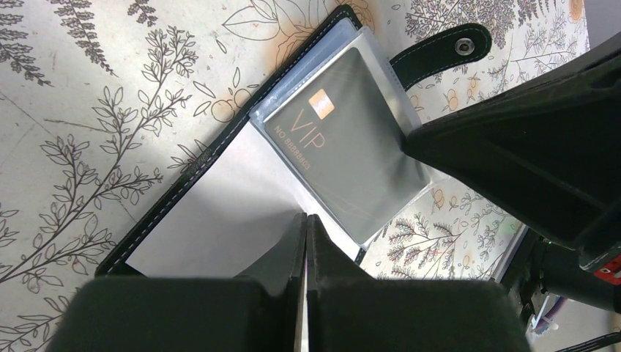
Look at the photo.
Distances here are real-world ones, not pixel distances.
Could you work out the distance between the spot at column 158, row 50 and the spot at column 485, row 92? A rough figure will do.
23 cm
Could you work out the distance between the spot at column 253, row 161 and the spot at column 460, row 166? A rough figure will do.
9 cm
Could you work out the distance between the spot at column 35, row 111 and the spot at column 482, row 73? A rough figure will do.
27 cm
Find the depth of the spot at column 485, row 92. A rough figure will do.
24 cm
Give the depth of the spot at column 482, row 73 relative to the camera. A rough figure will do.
24 cm
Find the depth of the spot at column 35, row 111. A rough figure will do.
9 cm
